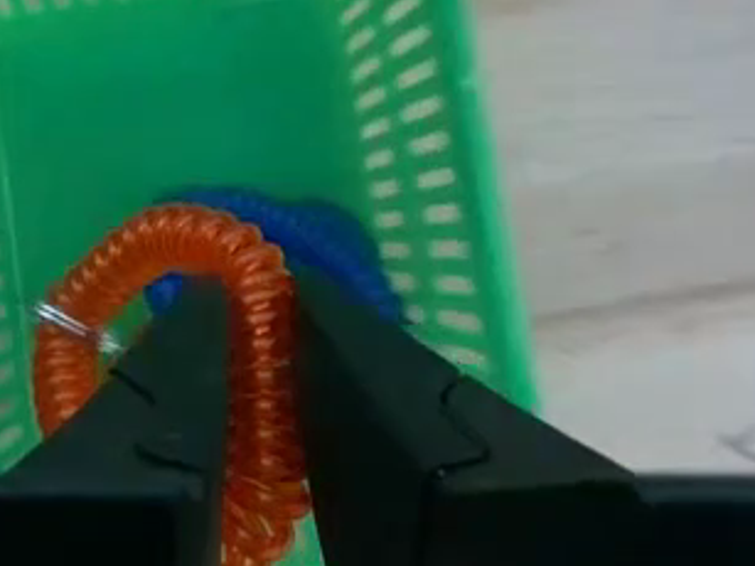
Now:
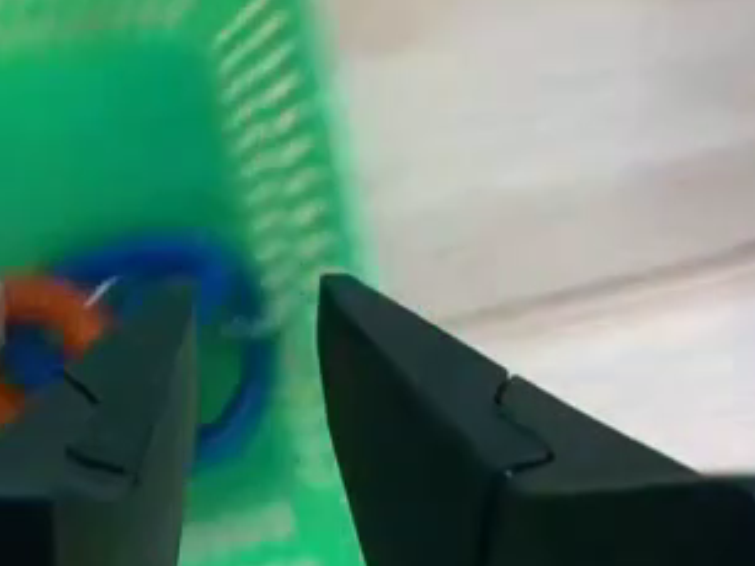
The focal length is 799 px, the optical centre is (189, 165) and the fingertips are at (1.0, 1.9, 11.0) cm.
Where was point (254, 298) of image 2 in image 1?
[371, 275]
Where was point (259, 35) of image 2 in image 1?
out of view
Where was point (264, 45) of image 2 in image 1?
out of view
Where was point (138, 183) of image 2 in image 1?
[250, 143]
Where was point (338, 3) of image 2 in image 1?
out of view
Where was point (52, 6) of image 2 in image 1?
out of view
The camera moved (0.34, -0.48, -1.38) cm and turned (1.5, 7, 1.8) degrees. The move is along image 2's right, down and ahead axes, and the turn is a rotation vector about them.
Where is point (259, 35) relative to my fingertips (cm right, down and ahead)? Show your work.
In image 1: out of view, so can't triangulate
Depth ≈ 19.0 cm
Right of the camera = (x - centre x) × depth / focal length = (259 - 189) × 19.0 / 799 = 1.7 cm
Down from the camera = (y - centre y) × depth / focal length = (35 - 165) × 19.0 / 799 = -3.1 cm
From the fingertips = (right, down, depth) - fingertips = (1.7, -3.1, 19.0) - (1.0, 1.9, 11.0) = (0.7, -5.0, 8.0) cm
Between the fingers? no
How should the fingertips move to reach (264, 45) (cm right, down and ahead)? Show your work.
In image 1: out of view, so can't triangulate
Depth ≈ 18.7 cm
Right of the camera = (x - centre x) × depth / focal length = (264 - 189) × 18.7 / 799 = 1.8 cm
Down from the camera = (y - centre y) × depth / focal length = (45 - 165) × 18.7 / 799 = -2.8 cm
From the fingertips = (right, down, depth) - fingertips = (1.8, -2.8, 18.7) - (1.0, 1.9, 11.0) = (0.8, -4.7, 7.7) cm
Between the fingers? no
